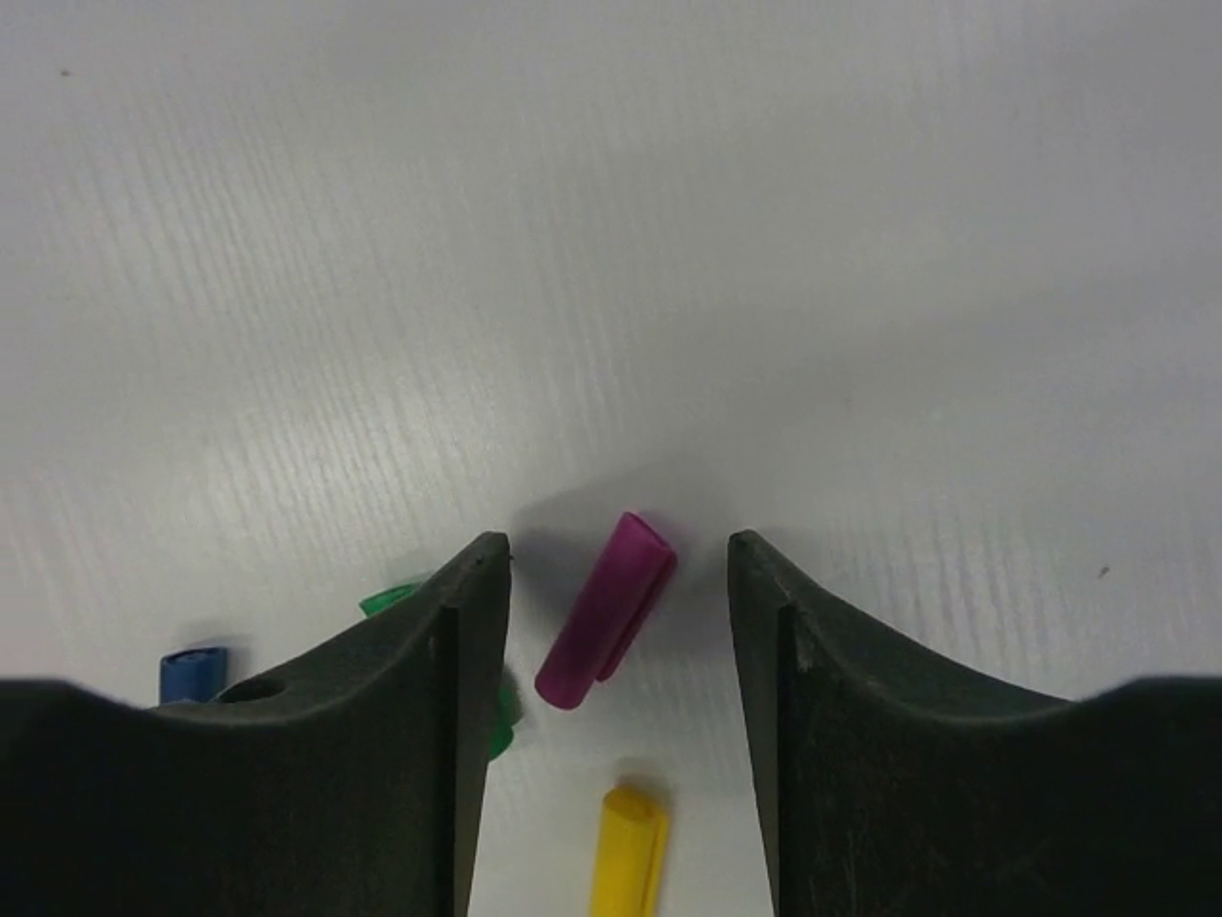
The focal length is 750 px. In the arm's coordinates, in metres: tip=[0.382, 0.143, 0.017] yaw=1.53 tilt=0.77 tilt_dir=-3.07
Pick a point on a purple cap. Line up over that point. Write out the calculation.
Purple cap: at (634, 568)
Spot straight below the gripper: (617, 548)
Offset right in the image ≈ 0.004 m
Offset up in the image ≈ -0.002 m
Image right, in the arm's axes = (cos(yaw), sin(yaw)) = (cos(1.53), sin(1.53)) = (0.041, 0.999)
Image up, in the arm's axes = (-sin(yaw), cos(yaw)) = (-0.999, 0.041)
Move = offset right × image right + offset up × image up = 0.004 × (0.041, 0.999) + (-0.002) × (-0.999, 0.041) = (0.002, 0.004) m
Goal = tip + move = (0.382, 0.143) + (0.002, 0.004) = (0.384, 0.147) m
Distance to move = √(0.002² + 0.004²) = 0.004 m
Already lined up (within 0.02 m)? 0.004 < 0.02, so yes
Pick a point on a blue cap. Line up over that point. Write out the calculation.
Blue cap: at (193, 673)
Spot straight below the gripper: (617, 548)
Offset right in the image ≈ -0.089 m
Offset up in the image ≈ -0.027 m
Image right, in the arm's axes = (cos(yaw), sin(yaw)) = (cos(1.53), sin(1.53)) = (0.041, 0.999)
Image up, in the arm's axes = (-sin(yaw), cos(yaw)) = (-0.999, 0.041)
Move = offset right × image right + offset up × image up = -0.089 × (0.041, 0.999) + (-0.027) × (-0.999, 0.041) = (0.023, -0.090) m
Goal = tip + move = (0.382, 0.143) + (0.023, -0.090) = (0.405, 0.053) m
Distance to move = √(0.023² + (-0.090)²) = 0.093 m
Already lined up (within 0.02 m)? 0.093 ≥ 0.02, so no
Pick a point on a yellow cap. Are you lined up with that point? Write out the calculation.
Yellow cap: at (634, 830)
Spot straight below the gripper: (617, 548)
Offset right in the image ≈ 0.003 m
Offset up in the image ≈ -0.058 m
Image right, in the arm's axes = (cos(yaw), sin(yaw)) = (cos(1.53), sin(1.53)) = (0.041, 0.999)
Image up, in the arm's axes = (-sin(yaw), cos(yaw)) = (-0.999, 0.041)
Move = offset right × image right + offset up × image up = 0.003 × (0.041, 0.999) + (-0.058) × (-0.999, 0.041) = (0.058, 0.001) m
Goal = tip + move = (0.382, 0.143) + (0.058, 0.001) = (0.440, 0.144) m
Distance to move = √(0.058² + 0.001²) = 0.058 m
Lined up (within 0.02 m)? 0.058 ≥ 0.02, so no
